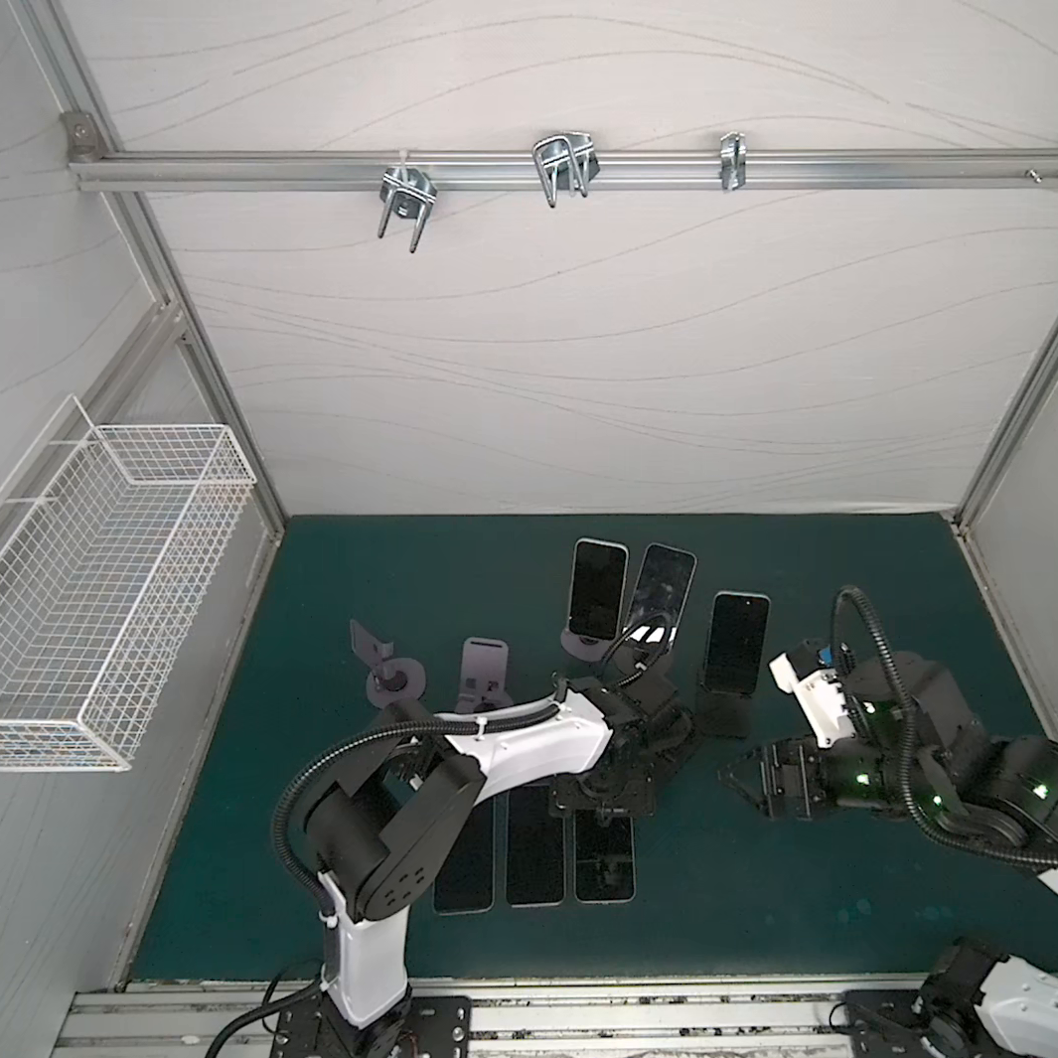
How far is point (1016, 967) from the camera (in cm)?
64.6
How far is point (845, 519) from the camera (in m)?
1.289
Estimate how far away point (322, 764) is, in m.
0.468
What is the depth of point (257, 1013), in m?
0.648
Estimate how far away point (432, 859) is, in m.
0.497
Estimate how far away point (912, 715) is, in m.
0.504
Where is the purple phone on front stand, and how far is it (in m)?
(534, 841), 0.870 m
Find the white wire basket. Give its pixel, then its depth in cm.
(44, 638), 68.9 cm
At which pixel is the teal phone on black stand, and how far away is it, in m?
(740, 626), 0.922 m
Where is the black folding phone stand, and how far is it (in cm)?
(657, 768), 91.9 cm
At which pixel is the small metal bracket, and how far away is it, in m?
(733, 166), 0.803 m
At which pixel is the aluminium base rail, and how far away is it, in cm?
(526, 1030), 76.5 cm
